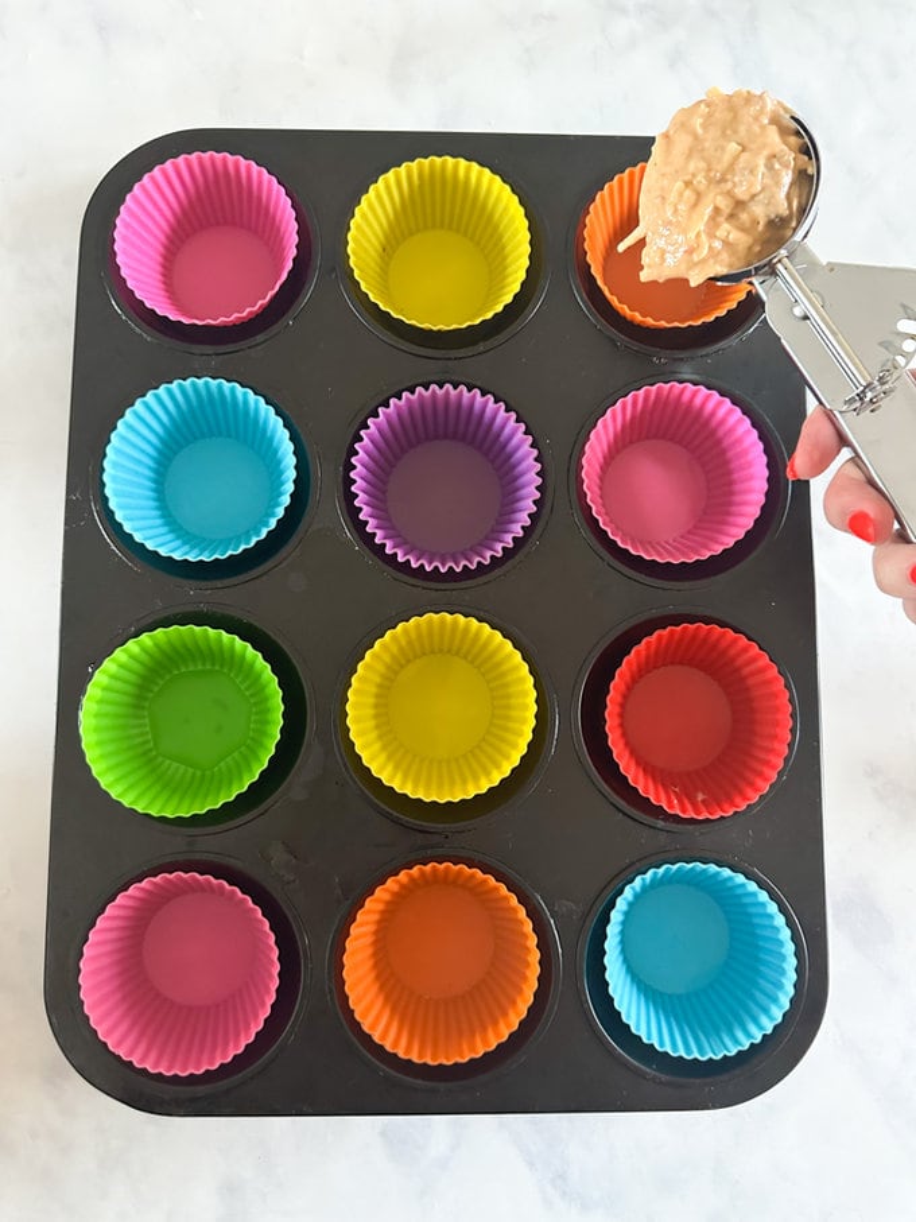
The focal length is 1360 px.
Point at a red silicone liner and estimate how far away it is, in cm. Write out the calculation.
Position in the image: (699, 720)
Endpoints: (670, 628), (729, 814)
Size in pixels = √((729 - 670)² + (814 - 628)²) = 195 px
True size ≈ 6.8 cm
Distance = focal length × true size / size in pixels = 1360 × 6.8 / 195 = 47.4 cm
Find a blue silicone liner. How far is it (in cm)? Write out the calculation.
Position in the image: (698, 959)
Endpoints: (644, 873), (752, 1044)
Size in pixels = √((752 - 644)² + (1044 - 873)²) = 202 px
True size ≈ 6.9 cm
Distance = focal length × true size / size in pixels = 1360 × 6.9 / 202 = 46.5 cm
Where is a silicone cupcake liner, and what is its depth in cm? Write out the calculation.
Position in the image: (179, 720)
Endpoints: (88, 763), (274, 677)
Size in pixels = √((274 - 88)² + (763 - 677)²) = 205 px
True size ≈ 7.2 cm
Distance = focal length × true size / size in pixels = 1360 × 7.2 / 205 = 47.8 cm
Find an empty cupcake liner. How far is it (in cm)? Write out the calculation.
Position in the image: (179, 973)
Endpoints: (125, 1059), (231, 887)
Size in pixels = √((231 - 125)² + (1059 - 887)²) = 202 px
True size ≈ 6.9 cm
Distance = focal length × true size / size in pixels = 1360 × 6.9 / 202 = 46.5 cm
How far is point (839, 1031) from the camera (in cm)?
50.9
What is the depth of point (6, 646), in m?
0.516
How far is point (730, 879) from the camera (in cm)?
45.7
